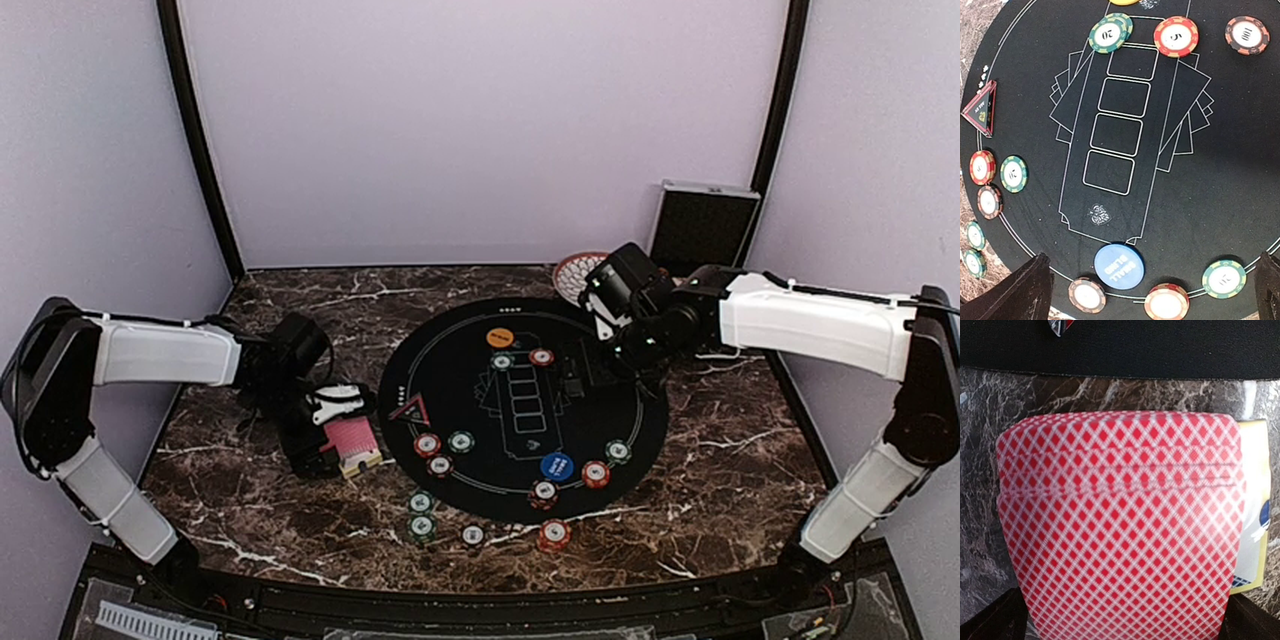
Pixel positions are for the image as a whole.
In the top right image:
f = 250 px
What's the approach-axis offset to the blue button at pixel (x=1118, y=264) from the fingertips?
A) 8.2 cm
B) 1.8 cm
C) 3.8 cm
A)
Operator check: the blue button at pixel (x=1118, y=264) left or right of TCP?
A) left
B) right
A)
